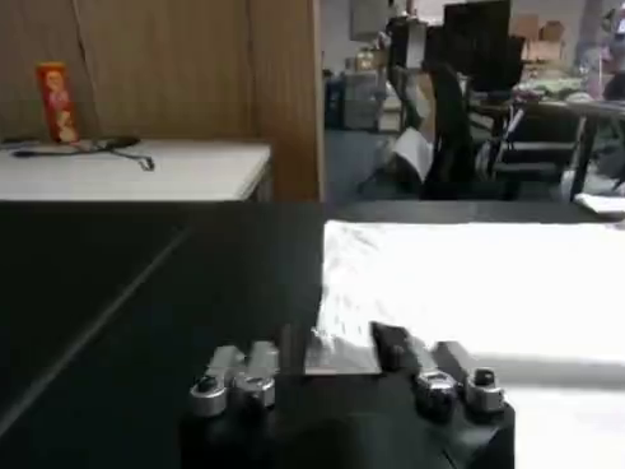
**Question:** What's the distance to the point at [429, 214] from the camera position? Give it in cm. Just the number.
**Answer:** 56.2

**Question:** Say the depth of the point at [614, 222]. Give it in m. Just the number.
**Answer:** 0.513

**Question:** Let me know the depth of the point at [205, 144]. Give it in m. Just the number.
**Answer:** 1.146

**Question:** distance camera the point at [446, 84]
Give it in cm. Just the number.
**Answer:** 158.2

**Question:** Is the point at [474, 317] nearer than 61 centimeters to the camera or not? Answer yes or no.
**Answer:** Yes

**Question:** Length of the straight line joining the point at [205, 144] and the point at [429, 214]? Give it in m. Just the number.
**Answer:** 0.768

